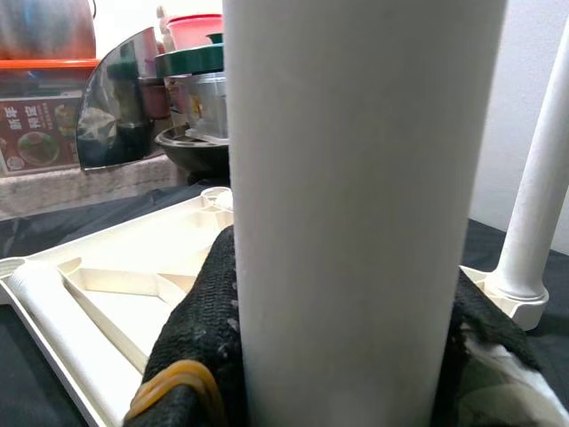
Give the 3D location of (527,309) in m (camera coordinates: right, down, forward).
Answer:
(0.229, 0.094, 0.339)

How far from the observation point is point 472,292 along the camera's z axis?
0.07m

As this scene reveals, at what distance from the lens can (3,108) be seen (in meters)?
0.89

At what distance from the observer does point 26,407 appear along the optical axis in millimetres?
300

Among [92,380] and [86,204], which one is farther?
[86,204]

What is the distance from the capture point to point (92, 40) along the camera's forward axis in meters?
1.03

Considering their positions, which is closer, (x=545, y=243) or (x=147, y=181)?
(x=545, y=243)

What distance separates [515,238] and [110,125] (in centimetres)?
100.7

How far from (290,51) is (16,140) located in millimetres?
1126

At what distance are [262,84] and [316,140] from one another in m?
0.01

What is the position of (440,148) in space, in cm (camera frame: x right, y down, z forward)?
(2.4, -1.0, 5.6)

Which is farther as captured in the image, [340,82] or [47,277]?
[47,277]

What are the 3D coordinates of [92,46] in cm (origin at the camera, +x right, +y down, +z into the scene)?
(-55.8, -46.8, 103.0)

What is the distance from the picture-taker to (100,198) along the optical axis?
40.22 inches

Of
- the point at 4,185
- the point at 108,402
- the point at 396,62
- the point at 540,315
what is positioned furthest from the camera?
the point at 4,185

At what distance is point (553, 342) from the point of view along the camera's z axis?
339mm

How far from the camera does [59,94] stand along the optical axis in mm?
934

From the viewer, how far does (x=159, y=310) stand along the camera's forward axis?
36.7 centimetres

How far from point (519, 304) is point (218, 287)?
1.204ft

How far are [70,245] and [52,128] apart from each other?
25.03 inches

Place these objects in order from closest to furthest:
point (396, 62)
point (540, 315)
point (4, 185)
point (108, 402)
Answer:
1. point (396, 62)
2. point (108, 402)
3. point (540, 315)
4. point (4, 185)

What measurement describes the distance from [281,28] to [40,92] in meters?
1.10

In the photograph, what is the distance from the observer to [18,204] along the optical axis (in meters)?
0.93
